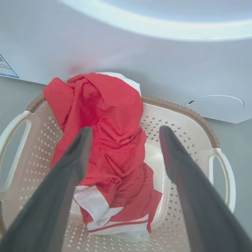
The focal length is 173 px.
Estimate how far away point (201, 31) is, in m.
0.215
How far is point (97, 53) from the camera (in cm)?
26.9
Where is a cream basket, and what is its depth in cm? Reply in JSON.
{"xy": [11, 130], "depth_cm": 21.3}
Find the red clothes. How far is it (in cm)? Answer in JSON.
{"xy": [106, 139], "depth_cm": 31.4}
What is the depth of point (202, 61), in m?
0.247
